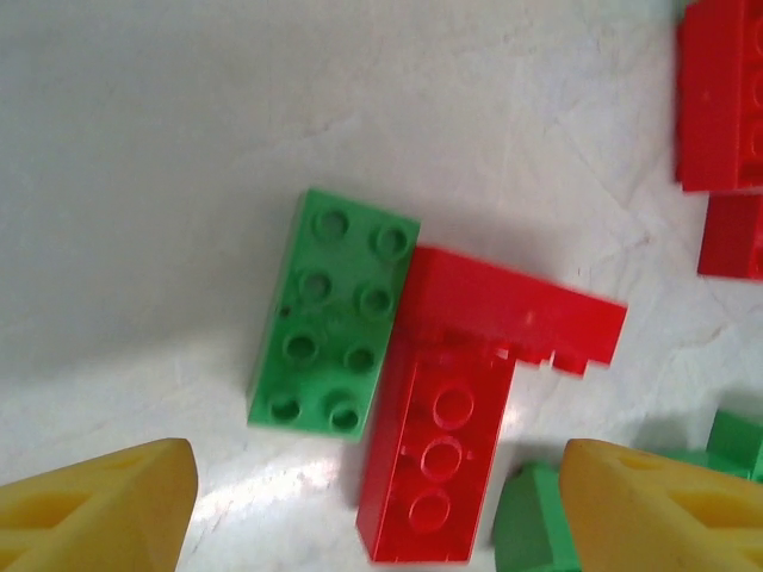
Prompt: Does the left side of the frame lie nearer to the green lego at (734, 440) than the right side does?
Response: no

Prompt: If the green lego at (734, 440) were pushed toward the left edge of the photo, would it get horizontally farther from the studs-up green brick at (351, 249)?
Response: no

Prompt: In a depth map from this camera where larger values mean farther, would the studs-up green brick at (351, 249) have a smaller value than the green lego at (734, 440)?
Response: yes

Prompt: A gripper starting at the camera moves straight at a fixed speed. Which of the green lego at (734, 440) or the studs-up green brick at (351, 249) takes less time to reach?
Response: the studs-up green brick

